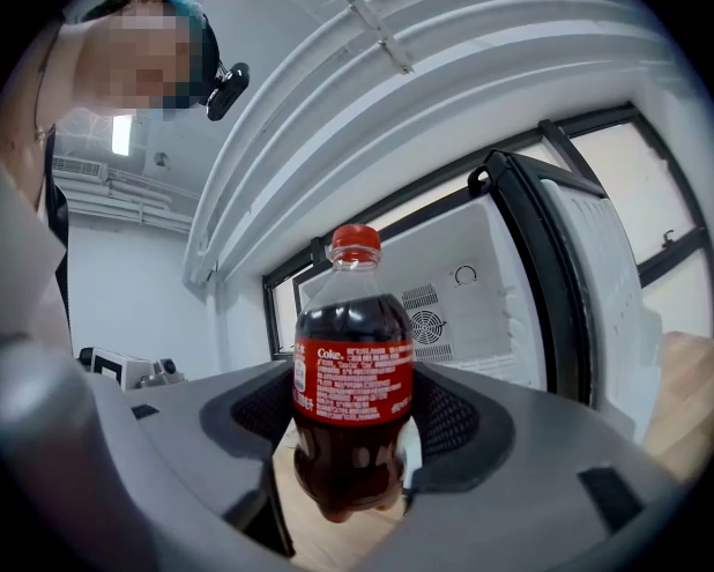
From where this photo was taken, how far away is the cola bottle at (352, 392)?
(A) 0.063 m
(B) 0.029 m
(C) 0.014 m
A
From where this photo was taken, how far away is pixel (220, 351)?
(A) 3.016 m
(B) 1.024 m
(C) 1.758 m
(D) 0.597 m
C
From where this photo was taken, how far away is pixel (454, 130)?
(A) 0.312 m
(B) 0.564 m
B
From where this photo was taken, how far away is pixel (275, 221)?
(A) 0.781 m
(B) 0.478 m
(C) 1.275 m
(D) 0.293 m
C
